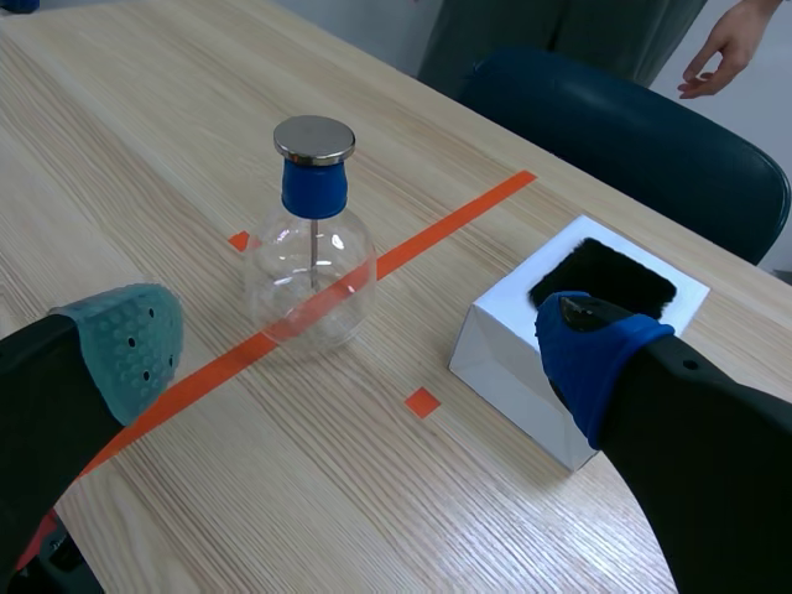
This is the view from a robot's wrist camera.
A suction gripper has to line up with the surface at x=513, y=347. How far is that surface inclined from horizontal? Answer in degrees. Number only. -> 90
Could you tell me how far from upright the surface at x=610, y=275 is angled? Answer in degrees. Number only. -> 86
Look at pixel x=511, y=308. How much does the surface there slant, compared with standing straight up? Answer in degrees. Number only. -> 86
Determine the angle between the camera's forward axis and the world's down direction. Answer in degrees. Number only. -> 42
